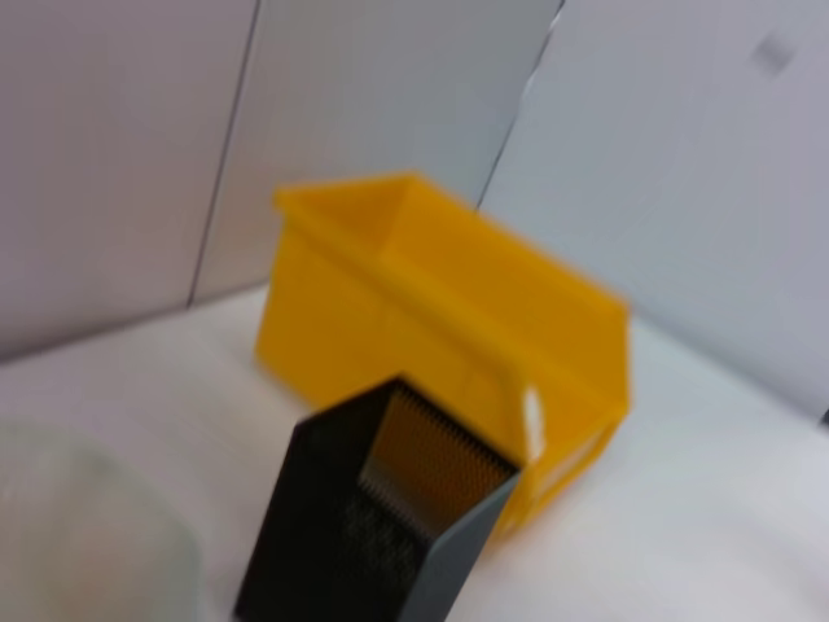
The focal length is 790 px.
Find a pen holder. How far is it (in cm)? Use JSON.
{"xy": [376, 520], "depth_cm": 29.1}
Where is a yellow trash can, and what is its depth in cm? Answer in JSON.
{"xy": [439, 325], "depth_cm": 41.6}
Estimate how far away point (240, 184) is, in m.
0.522
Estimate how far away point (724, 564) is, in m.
0.512
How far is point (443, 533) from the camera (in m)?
0.285
